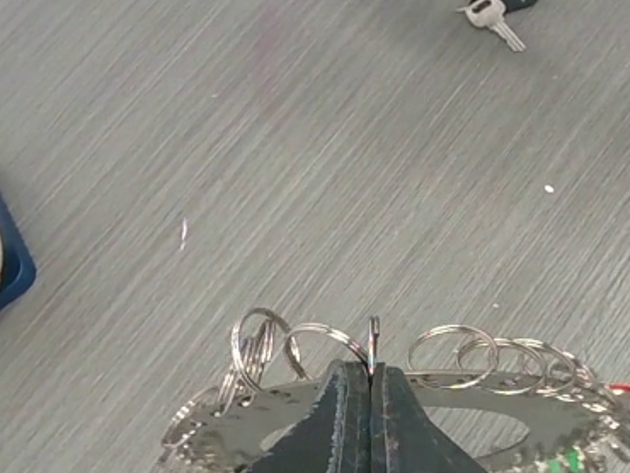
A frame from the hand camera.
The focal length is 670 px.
Looking at this photo, what's the depth of the surface at (x=353, y=276)?
=> 40.7 cm
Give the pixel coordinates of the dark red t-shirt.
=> I can't find the dark red t-shirt in this picture.
Could you estimate how far the surface at (x=58, y=74) is from the camera?
=> 56.3 cm
